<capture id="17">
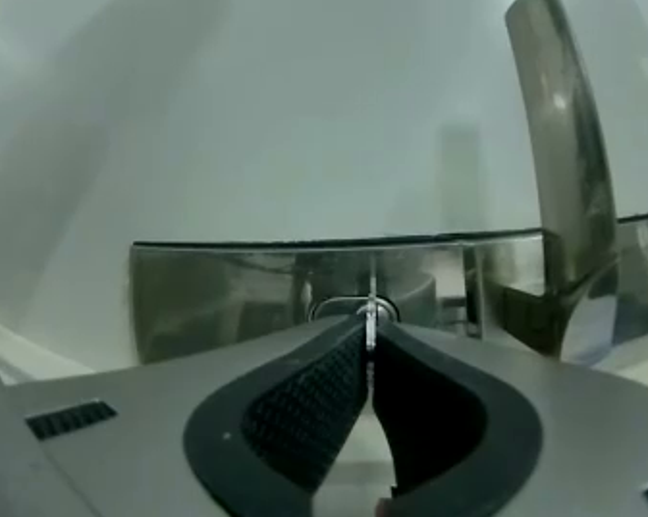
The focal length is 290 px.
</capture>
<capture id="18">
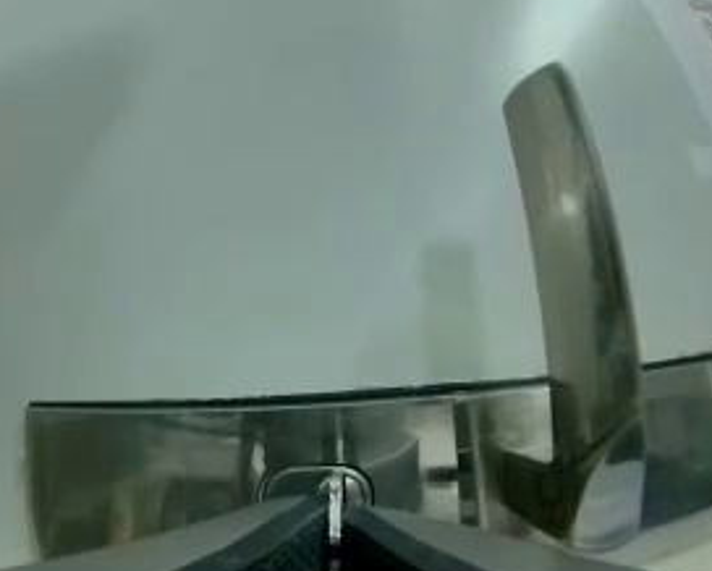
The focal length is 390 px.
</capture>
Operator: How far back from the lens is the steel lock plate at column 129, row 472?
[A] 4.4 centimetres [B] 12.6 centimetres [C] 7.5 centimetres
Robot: [B] 12.6 centimetres
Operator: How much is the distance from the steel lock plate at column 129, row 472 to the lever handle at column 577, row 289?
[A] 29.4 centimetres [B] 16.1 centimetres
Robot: [B] 16.1 centimetres
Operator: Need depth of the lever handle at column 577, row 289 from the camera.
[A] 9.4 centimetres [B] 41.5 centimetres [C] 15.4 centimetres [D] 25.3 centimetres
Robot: [A] 9.4 centimetres
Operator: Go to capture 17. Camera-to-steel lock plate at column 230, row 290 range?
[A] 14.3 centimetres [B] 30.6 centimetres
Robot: [A] 14.3 centimetres
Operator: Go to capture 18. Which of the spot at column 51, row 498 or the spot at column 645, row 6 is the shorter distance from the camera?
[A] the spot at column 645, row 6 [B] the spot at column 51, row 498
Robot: [B] the spot at column 51, row 498
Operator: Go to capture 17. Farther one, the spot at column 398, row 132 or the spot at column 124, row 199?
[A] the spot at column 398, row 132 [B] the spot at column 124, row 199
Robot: [B] the spot at column 124, row 199
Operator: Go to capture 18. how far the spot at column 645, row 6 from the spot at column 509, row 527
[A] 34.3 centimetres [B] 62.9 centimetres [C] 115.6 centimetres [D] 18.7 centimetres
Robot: [A] 34.3 centimetres
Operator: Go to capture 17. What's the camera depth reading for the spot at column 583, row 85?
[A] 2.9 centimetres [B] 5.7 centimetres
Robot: [B] 5.7 centimetres
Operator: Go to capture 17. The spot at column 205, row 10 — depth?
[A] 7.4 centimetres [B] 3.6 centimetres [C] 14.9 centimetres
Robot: [C] 14.9 centimetres
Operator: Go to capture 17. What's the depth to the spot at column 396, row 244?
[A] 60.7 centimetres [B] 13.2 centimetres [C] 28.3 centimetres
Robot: [B] 13.2 centimetres
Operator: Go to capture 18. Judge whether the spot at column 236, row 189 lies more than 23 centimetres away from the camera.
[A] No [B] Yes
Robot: [A] No
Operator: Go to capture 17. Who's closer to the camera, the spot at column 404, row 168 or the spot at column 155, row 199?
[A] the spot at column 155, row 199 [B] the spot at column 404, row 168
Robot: [B] the spot at column 404, row 168
